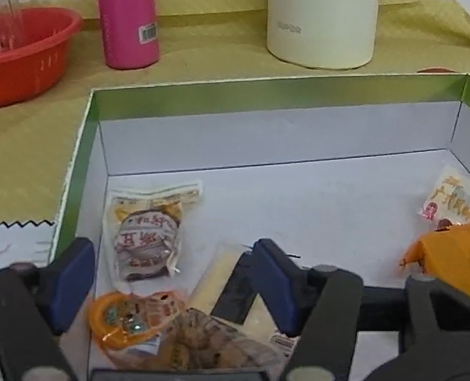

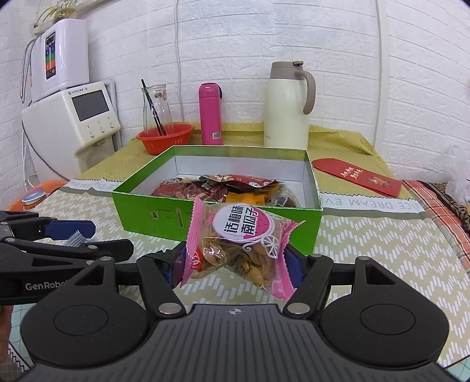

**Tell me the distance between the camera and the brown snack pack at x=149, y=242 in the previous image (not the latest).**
22.7 cm

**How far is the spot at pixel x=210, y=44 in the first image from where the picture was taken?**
52.8 cm

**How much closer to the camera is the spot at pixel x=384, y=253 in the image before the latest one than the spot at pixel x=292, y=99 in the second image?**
26.7 cm

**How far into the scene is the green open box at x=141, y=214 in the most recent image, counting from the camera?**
28.1 cm

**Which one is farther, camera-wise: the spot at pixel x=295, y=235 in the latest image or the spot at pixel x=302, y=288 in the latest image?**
the spot at pixel x=295, y=235 in the latest image

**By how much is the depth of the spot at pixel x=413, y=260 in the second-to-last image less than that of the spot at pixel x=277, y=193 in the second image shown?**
10.0 cm

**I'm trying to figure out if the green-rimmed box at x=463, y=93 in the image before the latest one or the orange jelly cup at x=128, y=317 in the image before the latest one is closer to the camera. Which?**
the orange jelly cup

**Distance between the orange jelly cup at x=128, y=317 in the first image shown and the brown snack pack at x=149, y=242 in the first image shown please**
4.2 cm

